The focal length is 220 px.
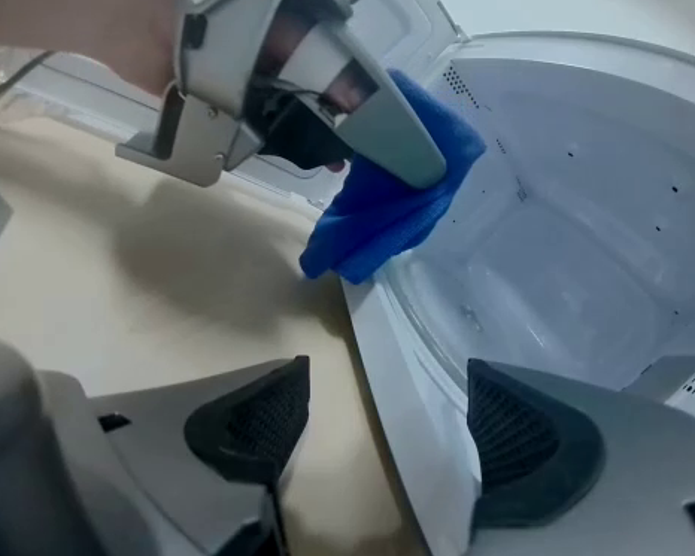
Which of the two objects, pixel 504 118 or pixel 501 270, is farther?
pixel 501 270

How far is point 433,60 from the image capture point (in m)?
0.145

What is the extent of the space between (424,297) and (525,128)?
20.4 centimetres

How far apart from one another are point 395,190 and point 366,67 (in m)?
0.074

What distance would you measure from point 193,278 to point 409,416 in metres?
0.146

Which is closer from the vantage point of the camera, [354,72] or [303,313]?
[354,72]

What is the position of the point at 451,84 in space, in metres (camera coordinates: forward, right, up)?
(0.159, 0.098, 0.191)

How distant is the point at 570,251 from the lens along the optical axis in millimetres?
224

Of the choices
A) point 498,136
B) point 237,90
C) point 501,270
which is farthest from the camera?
point 501,270

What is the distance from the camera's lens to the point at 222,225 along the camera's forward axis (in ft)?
0.570

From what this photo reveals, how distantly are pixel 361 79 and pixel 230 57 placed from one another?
0.063m

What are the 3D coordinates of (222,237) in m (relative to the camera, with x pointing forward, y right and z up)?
(0.166, -0.098, 0.029)

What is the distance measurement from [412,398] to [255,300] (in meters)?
0.113

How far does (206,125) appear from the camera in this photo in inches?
4.06

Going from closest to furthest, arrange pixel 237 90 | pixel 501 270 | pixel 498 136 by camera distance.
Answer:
1. pixel 237 90
2. pixel 498 136
3. pixel 501 270

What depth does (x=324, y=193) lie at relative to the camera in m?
0.245

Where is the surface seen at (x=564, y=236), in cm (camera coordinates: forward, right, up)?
(23.2, 31.0, 5.1)

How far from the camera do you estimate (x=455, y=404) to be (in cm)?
10.5

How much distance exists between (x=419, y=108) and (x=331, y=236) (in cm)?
10.2

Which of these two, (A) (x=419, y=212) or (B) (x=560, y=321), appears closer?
(A) (x=419, y=212)

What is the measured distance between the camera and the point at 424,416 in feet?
0.310

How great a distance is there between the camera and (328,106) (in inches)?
3.90

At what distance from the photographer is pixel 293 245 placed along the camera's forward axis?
21.2 centimetres
